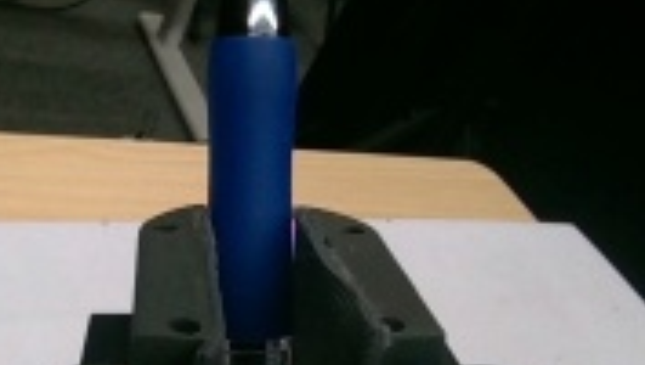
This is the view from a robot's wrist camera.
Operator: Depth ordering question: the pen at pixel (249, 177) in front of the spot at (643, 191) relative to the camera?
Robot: yes
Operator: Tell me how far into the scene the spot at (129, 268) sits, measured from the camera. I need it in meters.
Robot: 0.40 meters
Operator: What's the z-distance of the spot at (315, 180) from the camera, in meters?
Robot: 0.57 meters
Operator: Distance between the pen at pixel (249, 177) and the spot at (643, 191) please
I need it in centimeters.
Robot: 106 centimeters
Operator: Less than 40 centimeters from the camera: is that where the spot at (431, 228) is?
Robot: no
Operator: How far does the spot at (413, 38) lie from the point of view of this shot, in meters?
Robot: 1.43 meters
